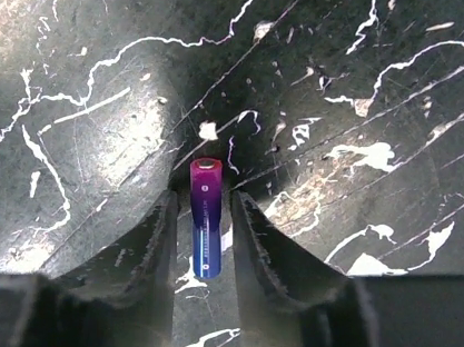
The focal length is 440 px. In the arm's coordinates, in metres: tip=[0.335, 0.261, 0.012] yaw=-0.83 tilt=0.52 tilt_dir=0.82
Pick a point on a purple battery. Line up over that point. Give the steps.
Purple battery: at (206, 236)
Spot straight below the gripper: (207, 202)
Error right in the picture ≈ 0.000 m
Error up in the picture ≈ -0.011 m
Picture right, in the arm's axes = (cos(yaw), sin(yaw)) = (cos(-0.83), sin(-0.83)) = (0.675, -0.738)
Picture up, in the arm's axes = (-sin(yaw), cos(yaw)) = (0.738, 0.675)
Move = error right * picture right + error up * picture up = 0.000 * (0.675, -0.738) + (-0.011) * (0.738, 0.675) = (-0.008, -0.007) m
New position = tip + move = (0.335, 0.261) + (-0.008, -0.007) = (0.327, 0.254) m
Distance to move = sqrt((-0.008)^2 + (-0.007)^2) = 0.011 m
Lined up before the move (within 0.02 m)? 0.011 < 0.02, so yes
